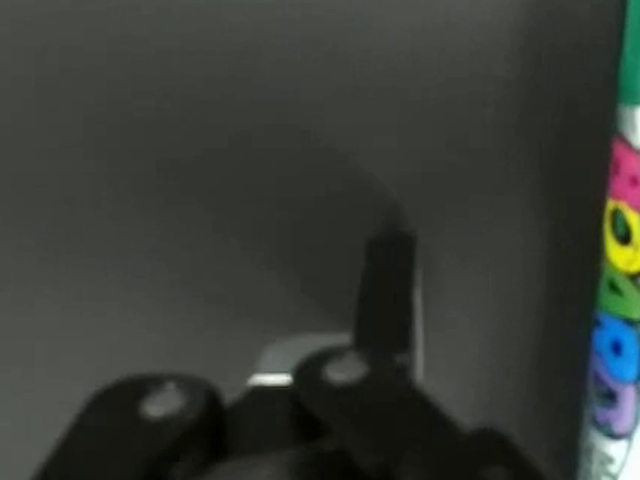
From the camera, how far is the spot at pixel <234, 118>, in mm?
approx. 164 mm
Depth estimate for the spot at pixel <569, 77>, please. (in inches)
approx. 6.1 in
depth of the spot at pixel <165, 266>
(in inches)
approx. 6.8 in
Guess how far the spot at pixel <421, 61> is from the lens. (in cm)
approx. 15.7 cm
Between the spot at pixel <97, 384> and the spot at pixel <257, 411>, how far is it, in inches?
approx. 2.4 in
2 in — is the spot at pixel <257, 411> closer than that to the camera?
nope
